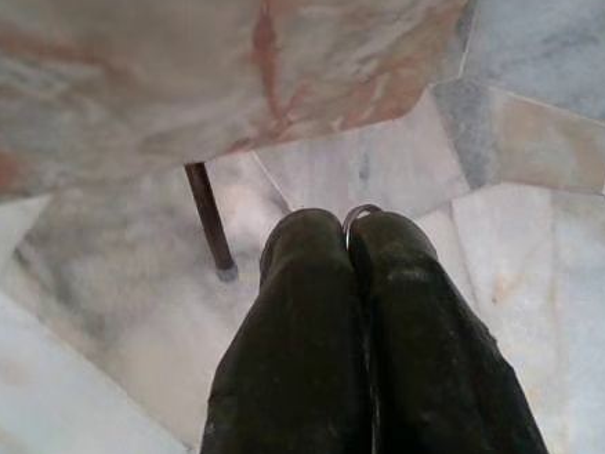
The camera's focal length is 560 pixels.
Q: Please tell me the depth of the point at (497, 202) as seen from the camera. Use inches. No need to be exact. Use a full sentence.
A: The distance between the lens and the point at (497, 202) is 30 inches.
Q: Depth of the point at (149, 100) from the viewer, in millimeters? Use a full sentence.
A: The camera is separated from the point at (149, 100) by 387 millimeters.
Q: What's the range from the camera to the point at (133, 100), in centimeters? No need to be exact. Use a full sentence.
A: The camera is separated from the point at (133, 100) by 38 centimeters.
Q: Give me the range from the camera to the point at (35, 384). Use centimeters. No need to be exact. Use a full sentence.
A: Relative to the camera, the point at (35, 384) sits at a depth of 65 centimeters.
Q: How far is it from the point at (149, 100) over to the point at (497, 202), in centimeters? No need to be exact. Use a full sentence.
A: The Euclidean distance from the point at (149, 100) to the point at (497, 202) measures 53 centimeters.
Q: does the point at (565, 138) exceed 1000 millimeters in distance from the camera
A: no
